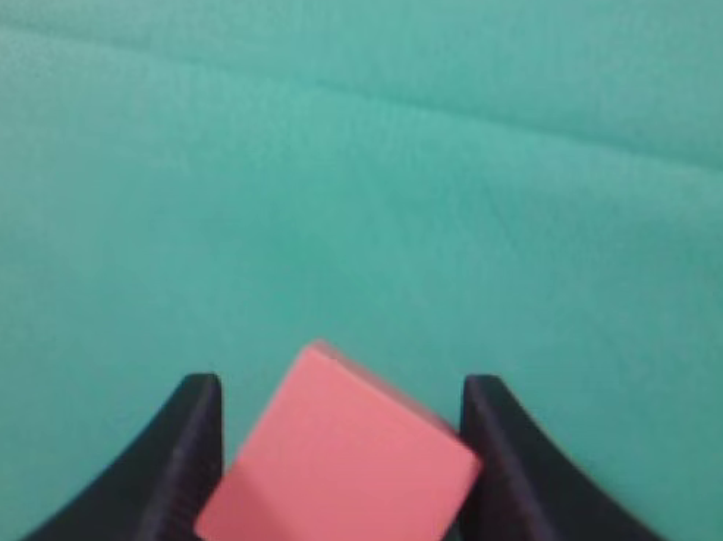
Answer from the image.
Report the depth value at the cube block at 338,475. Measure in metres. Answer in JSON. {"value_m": 0.096}
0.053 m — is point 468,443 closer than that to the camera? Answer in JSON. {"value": false}
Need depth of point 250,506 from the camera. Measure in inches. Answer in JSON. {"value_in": 3.8}
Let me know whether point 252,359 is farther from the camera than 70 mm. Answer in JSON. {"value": true}
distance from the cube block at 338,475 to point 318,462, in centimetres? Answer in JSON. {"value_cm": 0.3}
